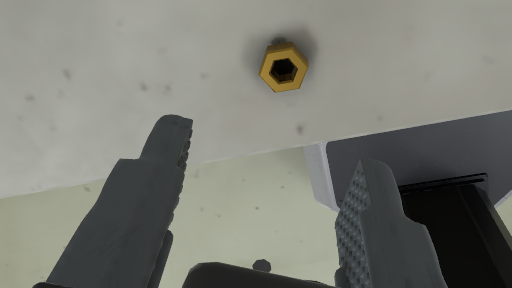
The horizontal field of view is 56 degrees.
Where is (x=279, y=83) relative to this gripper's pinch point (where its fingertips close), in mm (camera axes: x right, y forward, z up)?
(9, 101, 42)

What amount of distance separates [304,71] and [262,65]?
0.022 meters

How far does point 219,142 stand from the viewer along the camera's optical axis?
11.52 inches

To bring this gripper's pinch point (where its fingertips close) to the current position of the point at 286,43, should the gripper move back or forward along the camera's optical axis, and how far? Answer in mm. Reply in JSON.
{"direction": "forward", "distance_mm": 98}

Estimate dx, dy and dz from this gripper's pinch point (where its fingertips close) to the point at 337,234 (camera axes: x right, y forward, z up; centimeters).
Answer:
(2.3, 0.1, -2.0)

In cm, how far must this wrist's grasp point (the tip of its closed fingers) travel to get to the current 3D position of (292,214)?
128.0

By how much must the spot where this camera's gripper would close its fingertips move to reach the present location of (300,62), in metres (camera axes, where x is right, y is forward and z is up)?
(0.019, 0.094, 0.052)

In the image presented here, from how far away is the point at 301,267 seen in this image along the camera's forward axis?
1.520 m

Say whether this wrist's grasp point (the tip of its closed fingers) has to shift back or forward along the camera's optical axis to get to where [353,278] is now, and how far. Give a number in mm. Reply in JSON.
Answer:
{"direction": "back", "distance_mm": 27}

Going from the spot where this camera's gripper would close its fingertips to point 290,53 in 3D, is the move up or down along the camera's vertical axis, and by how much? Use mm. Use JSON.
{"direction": "up", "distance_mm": 56}

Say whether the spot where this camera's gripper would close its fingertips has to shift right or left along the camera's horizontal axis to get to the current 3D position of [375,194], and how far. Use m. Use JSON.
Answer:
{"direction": "right", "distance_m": 0.030}

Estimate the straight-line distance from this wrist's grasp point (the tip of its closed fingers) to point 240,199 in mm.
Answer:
1256

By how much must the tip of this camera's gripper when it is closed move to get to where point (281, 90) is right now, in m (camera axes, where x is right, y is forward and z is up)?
(0.010, 0.102, 0.039)

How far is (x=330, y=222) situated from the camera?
1424 millimetres

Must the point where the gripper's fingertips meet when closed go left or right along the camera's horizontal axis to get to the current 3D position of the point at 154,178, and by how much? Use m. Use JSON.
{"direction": "left", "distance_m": 0.029}

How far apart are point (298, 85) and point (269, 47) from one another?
0.025 metres

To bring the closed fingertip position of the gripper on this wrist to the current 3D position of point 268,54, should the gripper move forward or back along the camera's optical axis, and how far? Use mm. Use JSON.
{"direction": "forward", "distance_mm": 93}

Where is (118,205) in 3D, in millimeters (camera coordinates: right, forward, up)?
(-30, 107, -14)

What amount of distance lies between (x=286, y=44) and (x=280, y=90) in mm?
24

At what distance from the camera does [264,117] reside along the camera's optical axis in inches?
11.11
